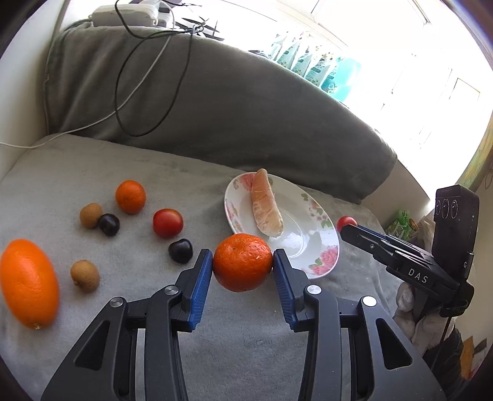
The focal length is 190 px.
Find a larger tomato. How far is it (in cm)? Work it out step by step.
Position in the image: (166, 221)
Opposite edges: (168, 208), (168, 238)
Apparent size = 238 − 208 = 30 px
Real size ≈ 3.0 cm
Depth = focal length × real size ÷ apparent size = 190 × 3.0 ÷ 30 = 19.0 cm
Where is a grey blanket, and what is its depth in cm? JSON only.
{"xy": [243, 353], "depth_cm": 13.1}
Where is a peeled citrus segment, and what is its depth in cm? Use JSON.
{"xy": [266, 212], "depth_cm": 23.7}
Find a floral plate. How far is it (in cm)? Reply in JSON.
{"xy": [308, 238], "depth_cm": 26.9}
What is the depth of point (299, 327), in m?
0.066
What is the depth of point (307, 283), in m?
0.084
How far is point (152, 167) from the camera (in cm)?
24.7
